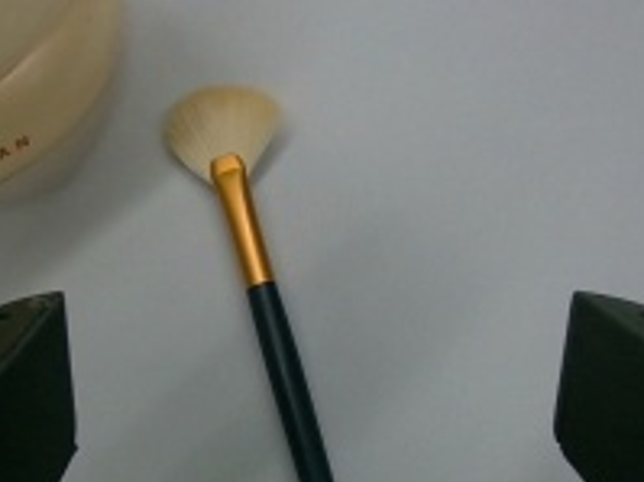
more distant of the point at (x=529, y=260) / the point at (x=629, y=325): the point at (x=529, y=260)
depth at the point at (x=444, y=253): 18 centimetres
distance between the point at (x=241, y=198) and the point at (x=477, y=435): 8 centimetres
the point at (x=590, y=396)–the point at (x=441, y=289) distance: 8 centimetres
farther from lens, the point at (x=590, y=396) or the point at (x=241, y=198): the point at (x=241, y=198)
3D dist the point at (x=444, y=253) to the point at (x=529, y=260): 2 centimetres
